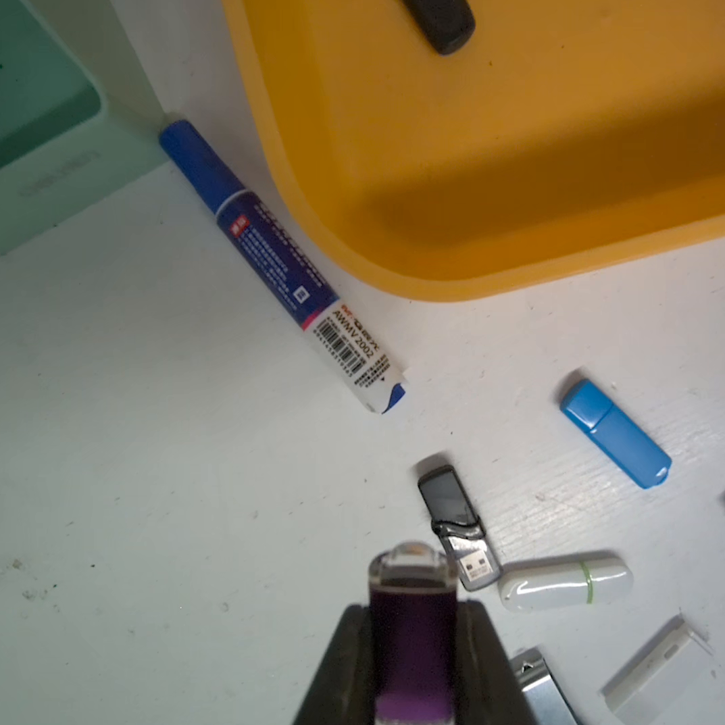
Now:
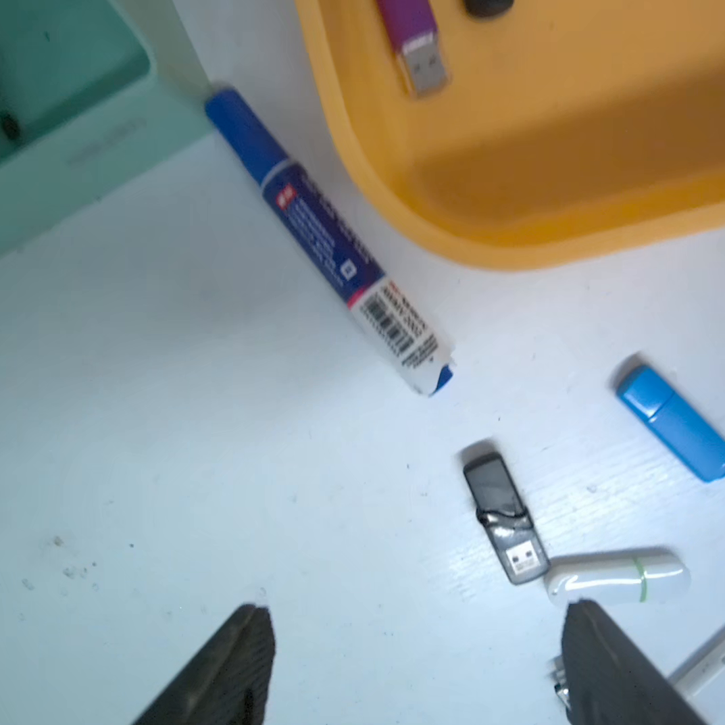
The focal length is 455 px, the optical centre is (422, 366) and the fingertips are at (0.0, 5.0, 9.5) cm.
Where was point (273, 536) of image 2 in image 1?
[234, 552]
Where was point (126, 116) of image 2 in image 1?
[79, 149]
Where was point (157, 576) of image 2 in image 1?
[118, 595]
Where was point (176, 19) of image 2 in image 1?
[128, 51]
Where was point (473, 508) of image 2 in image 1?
[428, 519]
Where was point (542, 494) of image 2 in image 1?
[494, 503]
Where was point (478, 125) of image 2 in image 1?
[427, 155]
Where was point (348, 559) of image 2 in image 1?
[308, 572]
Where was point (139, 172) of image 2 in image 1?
[95, 201]
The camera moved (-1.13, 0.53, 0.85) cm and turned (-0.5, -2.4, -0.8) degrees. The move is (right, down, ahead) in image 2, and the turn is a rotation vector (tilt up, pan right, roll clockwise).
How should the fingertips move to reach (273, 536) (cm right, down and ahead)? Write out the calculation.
In image 1: (234, 552)
Lens distortion: small
Corrected for the turn = (234, 552) rotated by (0.5, 2.4, 0.8) degrees = (254, 542)
Parallax in x = 254 - 273 = -19 px
Pixels from centre = 254 - 422 = -168 px
Depth = (focal length * move right - pixels from centre * move ahead) / parallax = (455 * (-1.13) - (-168) * 0.85) / (-19) = (-514.15 - (-142.8)) / (-19) = -371.35 / (-19) = 19.5 cm
Right of the camera ~ -6.4 cm
Down from the camera ~ 6.8 cm
Offset = (right, down, depth) - fingertips = (-6.4, 6.8, 19.5) - (0.0, 5.0, 9.5) = (-6.4, 1.8, 10.0) cm
Is that point where the fingertips would close? no
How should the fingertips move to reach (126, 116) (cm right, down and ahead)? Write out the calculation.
In image 1: (79, 149)
Lens distortion: small
Corrected for the turn = (79, 149) rotated by (0.5, 2.4, 0.8) degrees = (110, 146)
Parallax in y = 146 - 116 = 30 px
Pixels from centre = 146 - 366 = -220 px
Depth = (focal length * move down - pixels from centre * move ahead) / parallax = (455 * 0.53 - (-220) * 0.85) / 30 = (241.15 - (-187)) / 30 = 428.15 / 30 = 14.3 cm
Right of the camera ~ -9.3 cm
Down from the camera ~ -7.4 cm
Offset = (right, down, depth) - fingertips = (-9.3, -7.4, 14.3) - (0.0, 5.0, 9.5) = (-9.3, -12.4, 4.8) cm
Is that point where the fingertips would close? no
